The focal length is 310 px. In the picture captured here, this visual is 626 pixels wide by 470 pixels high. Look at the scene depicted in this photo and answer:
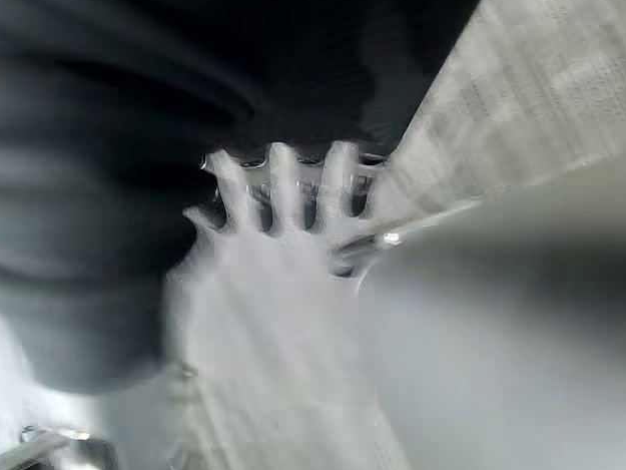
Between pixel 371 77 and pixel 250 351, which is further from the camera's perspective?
pixel 250 351

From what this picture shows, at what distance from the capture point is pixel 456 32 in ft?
0.224

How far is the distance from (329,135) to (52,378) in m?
0.081

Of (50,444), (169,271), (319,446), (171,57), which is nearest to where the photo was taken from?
(171,57)

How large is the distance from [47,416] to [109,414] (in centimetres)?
1.3

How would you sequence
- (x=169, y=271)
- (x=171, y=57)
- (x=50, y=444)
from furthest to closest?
1. (x=50, y=444)
2. (x=169, y=271)
3. (x=171, y=57)

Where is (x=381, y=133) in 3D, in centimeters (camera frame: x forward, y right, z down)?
(7.7, 1.6, -2.4)

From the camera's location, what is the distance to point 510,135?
0.498 meters

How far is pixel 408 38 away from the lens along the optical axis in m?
0.060

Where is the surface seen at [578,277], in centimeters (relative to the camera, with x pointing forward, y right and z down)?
(9.1, 7.3, 1.2)

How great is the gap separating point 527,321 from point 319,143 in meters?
0.081

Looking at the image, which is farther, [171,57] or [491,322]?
[491,322]

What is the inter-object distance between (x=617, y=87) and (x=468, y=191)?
0.211 metres

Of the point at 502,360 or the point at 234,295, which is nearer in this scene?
the point at 502,360

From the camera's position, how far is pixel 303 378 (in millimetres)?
781

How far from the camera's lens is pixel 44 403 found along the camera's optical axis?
2.85 inches

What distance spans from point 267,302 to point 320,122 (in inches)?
30.48

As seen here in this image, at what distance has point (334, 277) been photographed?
0.693 metres

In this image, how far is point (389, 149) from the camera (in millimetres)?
93

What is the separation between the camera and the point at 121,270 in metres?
0.058

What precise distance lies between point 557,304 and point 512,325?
1.3 cm

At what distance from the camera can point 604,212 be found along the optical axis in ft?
0.311

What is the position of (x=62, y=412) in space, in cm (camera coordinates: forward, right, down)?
(7.1, -6.0, 4.2)
